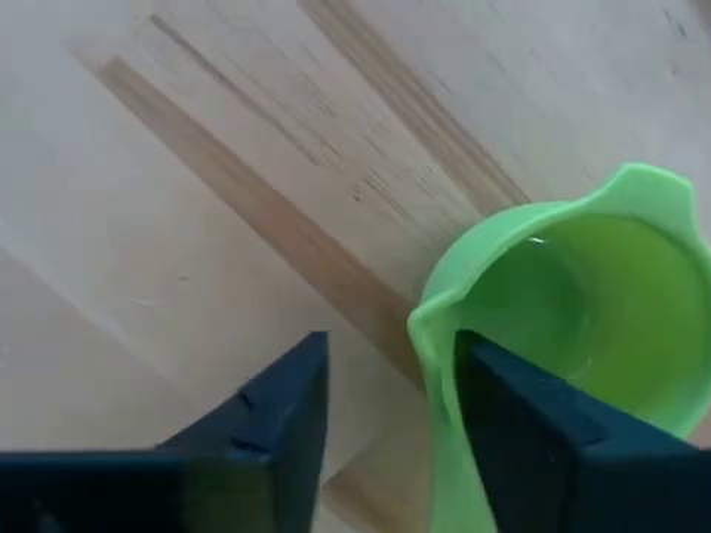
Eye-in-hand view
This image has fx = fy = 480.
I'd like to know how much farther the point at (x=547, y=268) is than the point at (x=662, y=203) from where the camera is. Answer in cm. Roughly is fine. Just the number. 3
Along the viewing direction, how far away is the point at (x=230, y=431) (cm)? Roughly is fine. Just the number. 6
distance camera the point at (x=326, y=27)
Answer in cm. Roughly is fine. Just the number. 11
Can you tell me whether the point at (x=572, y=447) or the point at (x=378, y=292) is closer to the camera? point at (x=572, y=447)
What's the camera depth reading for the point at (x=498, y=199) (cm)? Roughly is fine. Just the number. 12
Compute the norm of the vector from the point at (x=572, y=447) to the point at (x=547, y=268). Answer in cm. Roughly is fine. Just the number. 7
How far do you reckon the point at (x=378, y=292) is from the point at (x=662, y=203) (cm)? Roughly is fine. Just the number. 7
